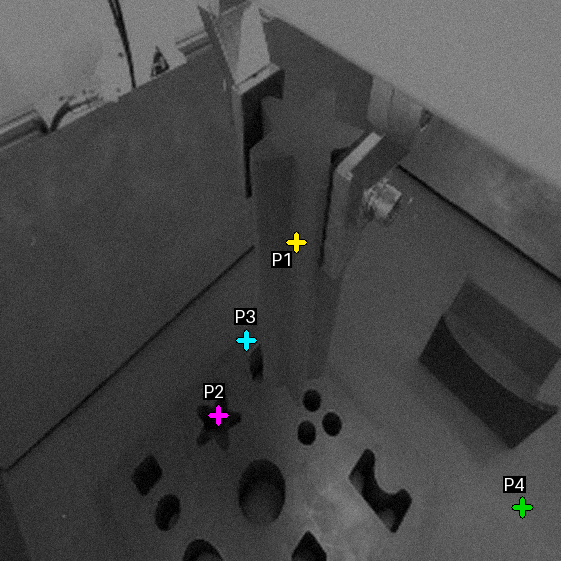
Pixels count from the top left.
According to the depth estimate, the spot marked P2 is 363 mm from the camera.
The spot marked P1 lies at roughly 150 mm from the camera.
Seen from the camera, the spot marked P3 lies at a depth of 383 mm.
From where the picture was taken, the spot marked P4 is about 347 mm away.
